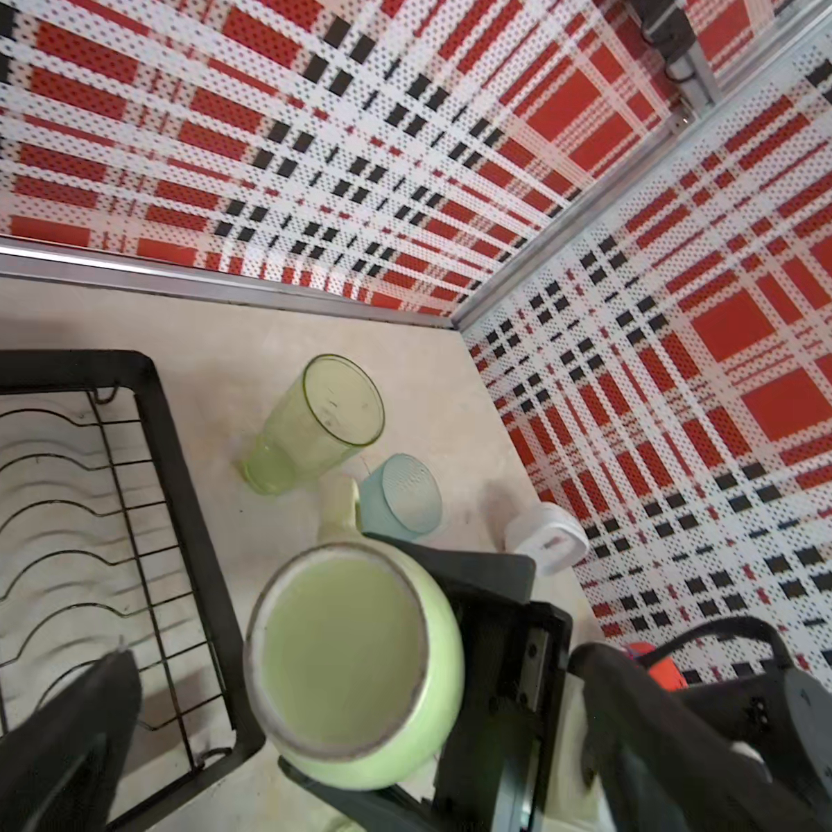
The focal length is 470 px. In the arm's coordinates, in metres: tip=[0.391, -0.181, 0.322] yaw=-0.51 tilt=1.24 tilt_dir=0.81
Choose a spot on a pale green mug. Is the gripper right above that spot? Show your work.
Pale green mug: at (352, 651)
Going straight down, the gripper lands at: (72, 773)
Offset right in the image ~ 0.028 m
Offset up in the image ~ 0.017 m
Image right, in the arm's axes = (cos(yaw), sin(yaw)) = (cos(-0.51), sin(-0.51)) = (0.873, -0.488)
Image up, in the arm's axes = (-sin(yaw), cos(yaw)) = (0.488, 0.873)
Move = offset right * image right + offset up * image up = 0.028 * (0.873, -0.488) + 0.017 * (0.488, 0.873) = (0.033, 0.001) m
New position = tip + move = (0.391, -0.181) + (0.033, 0.001) = (0.424, -0.180) m
Length of the move = sqrt(0.033**2 + 0.001**2) = 0.033 m
Lined up (within 0.02 m)? 0.033 >= 0.02, so no
